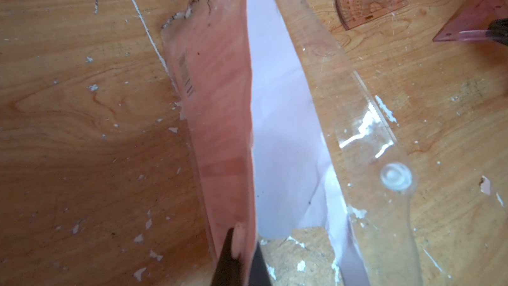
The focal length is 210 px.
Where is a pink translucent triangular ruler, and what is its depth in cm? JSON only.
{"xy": [487, 8], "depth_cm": 27.3}
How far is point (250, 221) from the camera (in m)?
0.086
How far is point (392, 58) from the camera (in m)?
0.208
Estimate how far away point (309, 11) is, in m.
0.195
